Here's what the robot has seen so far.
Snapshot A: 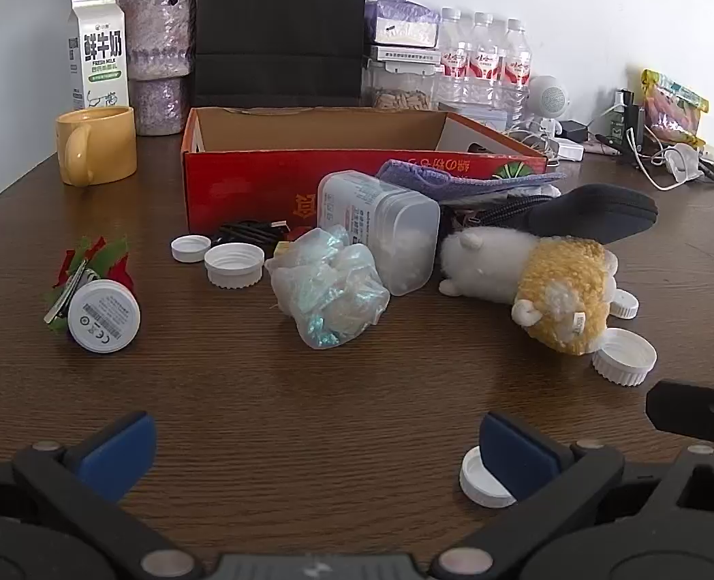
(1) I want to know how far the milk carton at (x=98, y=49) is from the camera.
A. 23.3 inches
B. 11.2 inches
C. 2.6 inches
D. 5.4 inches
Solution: A. 23.3 inches
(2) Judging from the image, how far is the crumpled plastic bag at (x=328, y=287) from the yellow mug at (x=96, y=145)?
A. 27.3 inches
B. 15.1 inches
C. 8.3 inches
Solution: B. 15.1 inches
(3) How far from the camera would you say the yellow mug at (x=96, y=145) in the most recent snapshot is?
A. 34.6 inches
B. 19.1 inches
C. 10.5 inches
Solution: B. 19.1 inches
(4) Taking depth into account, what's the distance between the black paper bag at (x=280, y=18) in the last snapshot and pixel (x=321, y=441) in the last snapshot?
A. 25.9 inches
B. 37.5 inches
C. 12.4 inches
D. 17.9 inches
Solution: A. 25.9 inches
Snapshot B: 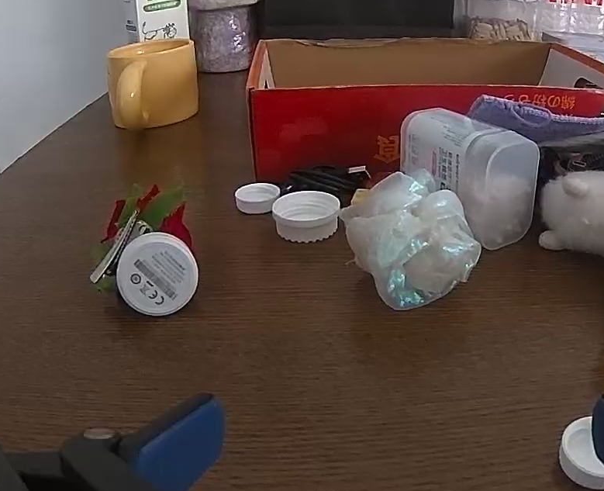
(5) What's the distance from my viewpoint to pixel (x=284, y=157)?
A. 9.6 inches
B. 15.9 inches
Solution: B. 15.9 inches
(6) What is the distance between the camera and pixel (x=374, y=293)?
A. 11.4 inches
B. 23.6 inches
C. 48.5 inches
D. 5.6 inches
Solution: A. 11.4 inches
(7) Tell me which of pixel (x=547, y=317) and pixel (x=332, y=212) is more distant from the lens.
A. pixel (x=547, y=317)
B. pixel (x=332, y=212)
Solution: B. pixel (x=332, y=212)
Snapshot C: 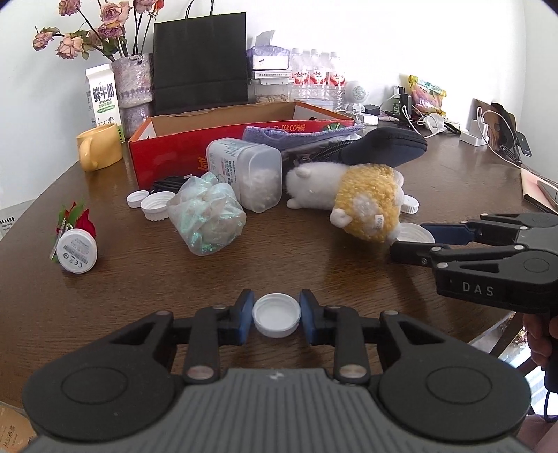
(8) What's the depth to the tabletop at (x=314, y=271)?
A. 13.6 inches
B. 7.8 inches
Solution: B. 7.8 inches
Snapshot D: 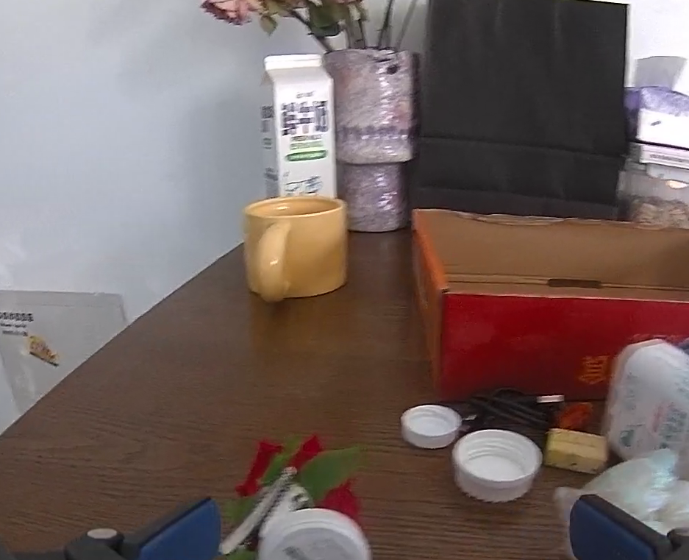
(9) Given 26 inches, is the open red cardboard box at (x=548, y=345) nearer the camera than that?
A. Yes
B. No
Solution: A. Yes
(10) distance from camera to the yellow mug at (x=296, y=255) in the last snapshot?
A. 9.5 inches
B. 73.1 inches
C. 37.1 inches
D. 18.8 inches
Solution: D. 18.8 inches
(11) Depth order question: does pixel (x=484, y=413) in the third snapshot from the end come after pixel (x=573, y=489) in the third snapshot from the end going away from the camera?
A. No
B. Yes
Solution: B. Yes
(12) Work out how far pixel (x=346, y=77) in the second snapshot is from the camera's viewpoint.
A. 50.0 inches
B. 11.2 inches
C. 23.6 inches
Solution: C. 23.6 inches
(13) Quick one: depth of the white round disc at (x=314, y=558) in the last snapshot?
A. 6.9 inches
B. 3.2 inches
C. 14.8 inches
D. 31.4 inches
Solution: A. 6.9 inches
